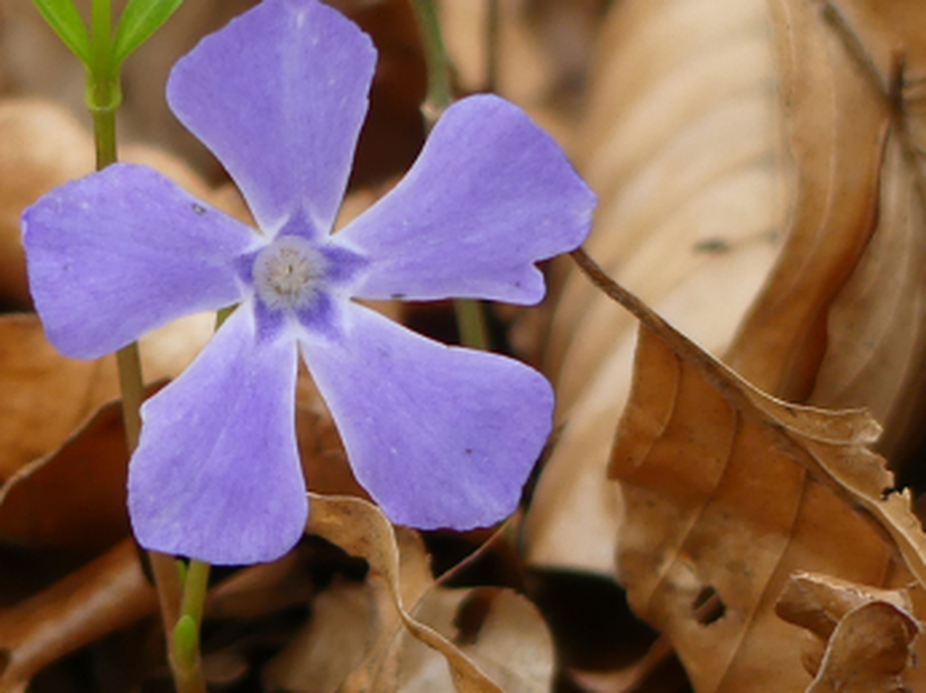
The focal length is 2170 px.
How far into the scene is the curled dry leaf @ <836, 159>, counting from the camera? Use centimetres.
14.3
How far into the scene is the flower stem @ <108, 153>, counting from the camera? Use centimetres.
12.4
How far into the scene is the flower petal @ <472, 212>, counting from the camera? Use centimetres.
12.2
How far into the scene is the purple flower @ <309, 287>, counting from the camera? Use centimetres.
12.7
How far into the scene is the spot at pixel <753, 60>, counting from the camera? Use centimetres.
18.1
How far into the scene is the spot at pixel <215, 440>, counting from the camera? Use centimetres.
11.9
